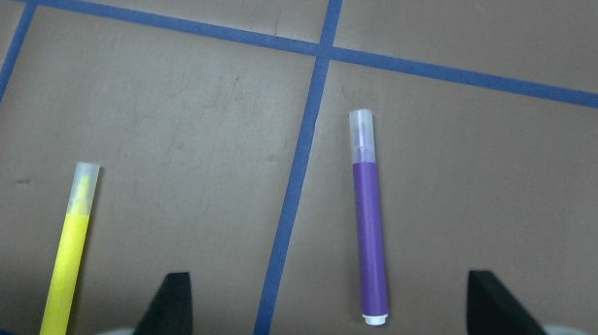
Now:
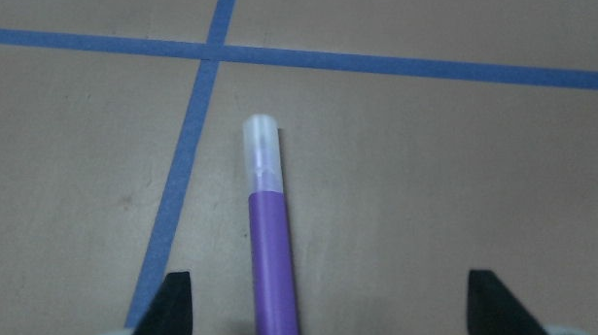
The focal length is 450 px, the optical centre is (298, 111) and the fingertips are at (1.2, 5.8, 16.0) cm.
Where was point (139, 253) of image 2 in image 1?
[282, 191]
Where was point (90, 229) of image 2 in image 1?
[250, 173]
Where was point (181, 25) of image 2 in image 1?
[300, 26]
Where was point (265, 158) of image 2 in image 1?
[365, 139]
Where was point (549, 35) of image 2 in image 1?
[570, 61]
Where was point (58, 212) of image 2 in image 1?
[226, 160]
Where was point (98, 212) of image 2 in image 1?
[253, 162]
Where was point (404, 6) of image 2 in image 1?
[468, 26]
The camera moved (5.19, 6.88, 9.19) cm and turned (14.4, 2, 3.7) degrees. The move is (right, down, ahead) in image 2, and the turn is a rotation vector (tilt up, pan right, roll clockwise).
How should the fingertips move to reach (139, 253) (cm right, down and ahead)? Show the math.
In image 1: (282, 191)
Lens distortion: small
Corrected for the turn = (282, 191) rotated by (-14.4, -2, -3.7) degrees = (274, 318)
Parallax in x = 274 - 139 = 135 px
Pixels from centre = 274 - 298 = -24 px
Depth = (focal length * move right - pixels from centre * move ahead) / parallax = (450 * 5.19 - (-24) * 9.19) / 135 = (2335.5 - (-220.56)) / 135 = 2556.06 / 135 = 18.9 cm
Right of the camera = (x - centre x) * depth / focal length = (139 - 298) * 18.9 / 450 = -6.7 cm
Down from the camera = (y - centre y) * depth / focal length = (253 - 111) * 18.9 / 450 = 6.0 cm
From the fingertips = (right, down, depth) - fingertips = (-6.7, 6.0, 18.9) - (1.2, 5.8, 16.0) = (-7.9, 0.2, 2.9) cm
Between the fingers? no
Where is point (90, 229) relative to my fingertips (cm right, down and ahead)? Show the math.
In image 1: (250, 173)
Lens distortion: small
Corrected for the turn = (250, 173) rotated by (-14.4, -2, -3.7) degrees = (238, 299)
Parallax in x = 238 - 90 = 148 px
Pixels from centre = 238 - 298 = -60 px
Depth = (focal length * move right - pixels from centre * move ahead) / parallax = (450 * 5.19 - (-60) * 9.19) / 148 = (2335.5 - (-551.4)) / 148 = 2886.9 / 148 = 19.5 cm
Right of the camera = (x - centre x) * depth / focal length = (90 - 298) * 19.5 / 450 = -9.0 cm
Down from the camera = (y - centre y) * depth / focal length = (229 - 111) * 19.5 / 450 = 5.1 cm
From the fingertips = (right, down, depth) - fingertips = (-9.0, 5.1, 19.5) - (1.2, 5.8, 16.0) = (-10.2, -0.7, 3.5) cm
Between the fingers? no
